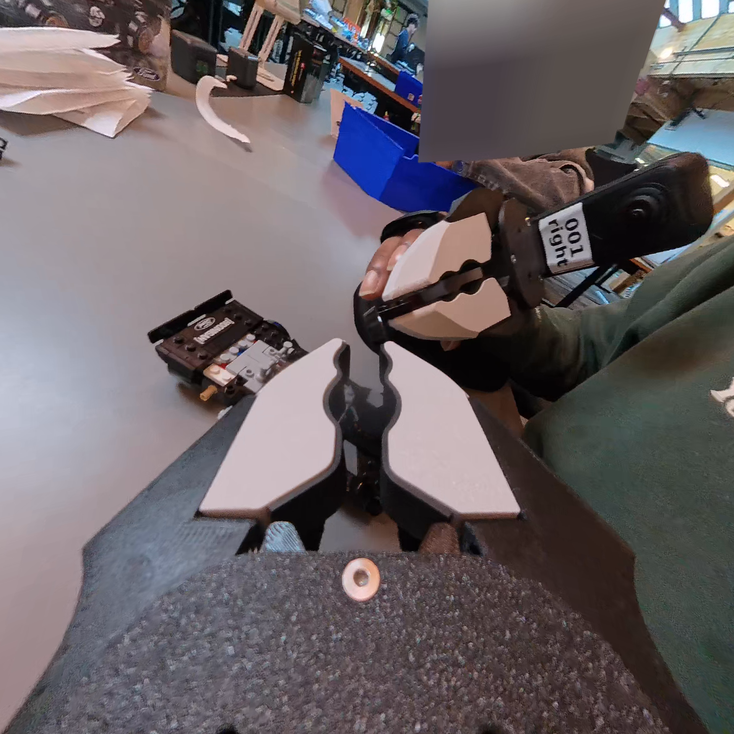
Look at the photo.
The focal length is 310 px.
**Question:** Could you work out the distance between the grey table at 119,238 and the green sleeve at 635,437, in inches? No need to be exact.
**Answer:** 16

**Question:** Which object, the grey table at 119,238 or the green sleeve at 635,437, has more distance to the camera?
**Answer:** grey table

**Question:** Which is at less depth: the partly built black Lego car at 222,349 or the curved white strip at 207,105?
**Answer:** partly built black Lego car

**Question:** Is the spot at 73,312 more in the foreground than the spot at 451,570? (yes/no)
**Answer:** no

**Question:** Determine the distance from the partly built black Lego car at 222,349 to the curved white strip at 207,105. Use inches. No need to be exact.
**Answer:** 20

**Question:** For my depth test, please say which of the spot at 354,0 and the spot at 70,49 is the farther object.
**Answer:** spot at 354,0

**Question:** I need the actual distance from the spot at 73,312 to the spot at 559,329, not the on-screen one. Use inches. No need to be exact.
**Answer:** 17

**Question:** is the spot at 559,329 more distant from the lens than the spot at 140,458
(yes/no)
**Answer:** yes

